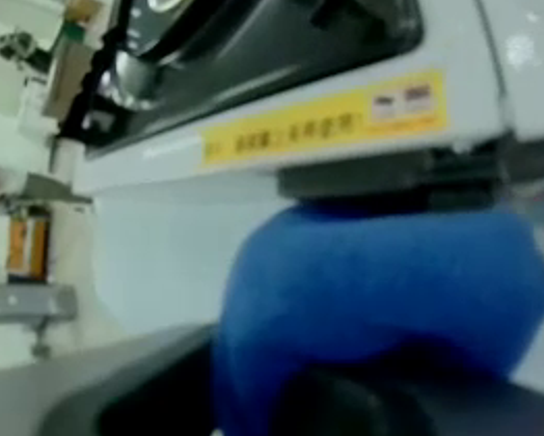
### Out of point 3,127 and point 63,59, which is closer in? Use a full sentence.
Measured from the camera, the closer of point 3,127 and point 63,59 is point 63,59.

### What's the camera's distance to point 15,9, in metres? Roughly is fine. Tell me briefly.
Along the camera's viewing axis, point 15,9 is 3.8 metres out.

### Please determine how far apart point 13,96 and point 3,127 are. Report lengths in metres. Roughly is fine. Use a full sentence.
Measured point to point, point 13,96 and point 3,127 are 0.6 metres apart.

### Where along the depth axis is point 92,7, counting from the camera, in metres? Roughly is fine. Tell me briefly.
The scene depth at point 92,7 is 4.2 metres.

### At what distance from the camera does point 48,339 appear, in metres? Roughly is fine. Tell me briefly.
Point 48,339 is at a depth of 4.0 metres.

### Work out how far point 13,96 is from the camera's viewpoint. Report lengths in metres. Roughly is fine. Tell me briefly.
The z-distance from the camera to point 13,96 is 4.0 metres.

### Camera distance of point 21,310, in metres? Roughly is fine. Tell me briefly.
Point 21,310 sits 2.8 metres from the camera.

